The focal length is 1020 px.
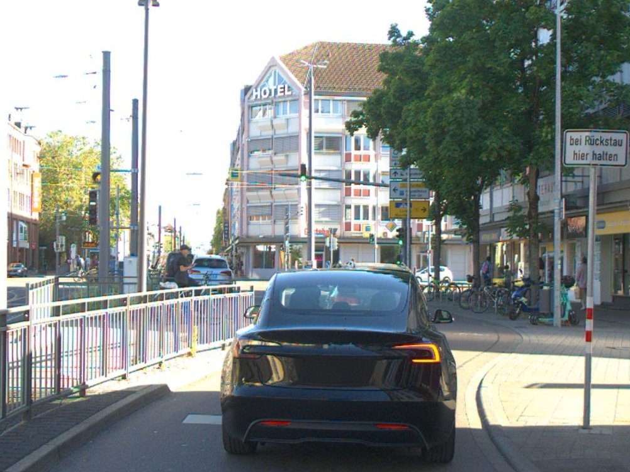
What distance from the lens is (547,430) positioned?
9.32 metres

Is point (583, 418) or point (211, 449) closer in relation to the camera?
point (211, 449)

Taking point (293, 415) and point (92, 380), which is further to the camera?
point (92, 380)

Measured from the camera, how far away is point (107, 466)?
744cm

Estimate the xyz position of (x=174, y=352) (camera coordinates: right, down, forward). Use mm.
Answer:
(-1859, 1463, 13296)

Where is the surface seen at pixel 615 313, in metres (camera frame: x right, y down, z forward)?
(8.93, 2.23, 30.67)

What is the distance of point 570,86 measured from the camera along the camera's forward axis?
1093 inches

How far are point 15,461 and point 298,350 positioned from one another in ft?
6.88

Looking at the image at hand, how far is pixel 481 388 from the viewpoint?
12627 millimetres

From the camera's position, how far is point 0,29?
9619 mm

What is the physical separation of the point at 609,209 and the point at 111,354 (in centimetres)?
2389

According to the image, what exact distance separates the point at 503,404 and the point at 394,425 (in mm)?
4138

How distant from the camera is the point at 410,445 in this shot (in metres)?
7.23

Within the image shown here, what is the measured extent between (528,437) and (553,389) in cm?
342

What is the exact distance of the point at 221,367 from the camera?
1373 centimetres

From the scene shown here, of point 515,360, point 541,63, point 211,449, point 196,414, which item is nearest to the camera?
point 211,449

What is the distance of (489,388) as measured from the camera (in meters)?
12.4

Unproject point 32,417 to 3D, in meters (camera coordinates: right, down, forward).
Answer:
(-2.45, 1.50, 8.68)

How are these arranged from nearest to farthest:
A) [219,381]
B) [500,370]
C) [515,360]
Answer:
[219,381] → [500,370] → [515,360]

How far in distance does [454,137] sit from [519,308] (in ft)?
17.0

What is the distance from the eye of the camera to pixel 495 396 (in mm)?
11643

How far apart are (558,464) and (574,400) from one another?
3.83 m

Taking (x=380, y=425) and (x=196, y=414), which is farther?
(x=196, y=414)
